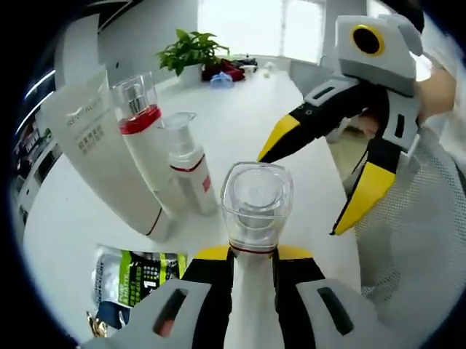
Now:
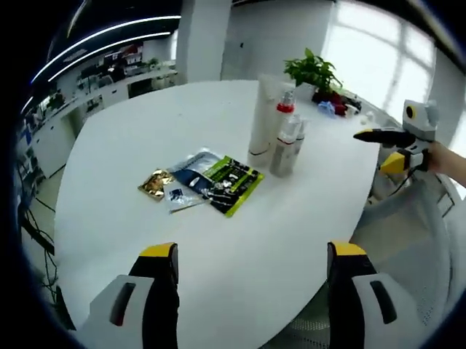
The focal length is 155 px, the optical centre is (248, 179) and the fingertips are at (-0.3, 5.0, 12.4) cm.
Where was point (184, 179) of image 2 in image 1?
[112, 320]
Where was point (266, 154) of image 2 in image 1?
[167, 211]
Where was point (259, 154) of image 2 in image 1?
[154, 225]
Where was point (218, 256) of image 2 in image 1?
out of view
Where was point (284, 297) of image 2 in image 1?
out of view
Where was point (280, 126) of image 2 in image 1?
[159, 148]
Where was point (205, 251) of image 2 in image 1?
out of view
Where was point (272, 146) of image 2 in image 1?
[170, 187]
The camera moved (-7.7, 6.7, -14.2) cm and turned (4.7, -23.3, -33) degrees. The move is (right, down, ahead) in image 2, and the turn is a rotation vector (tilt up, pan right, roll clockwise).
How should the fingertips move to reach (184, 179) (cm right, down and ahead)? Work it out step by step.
Same point in image 1: (112, 320)
Lens distortion: too large to triangulate
Depth by eye ≈ 26.8 cm
Right of the camera ≈ -11.9 cm
Down from the camera ≈ 0.1 cm
Offset = (right, down, depth) - fingertips = (-11.9, 0.1, 26.8) - (-0.3, 5.0, 12.4) = (-11.6, -4.9, 14.4) cm
Between the fingers? no
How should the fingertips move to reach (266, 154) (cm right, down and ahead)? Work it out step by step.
Same point in image 1: (167, 211)
Lens distortion: too large to triangulate
Depth by eye ≈ 31.4 cm
Right of the camera ≈ 3.8 cm
Down from the camera ≈ -5.1 cm
Offset = (right, down, depth) - fingertips = (3.8, -5.1, 31.4) - (-0.3, 5.0, 12.4) = (4.1, -10.1, 19.0) cm
Between the fingers? no
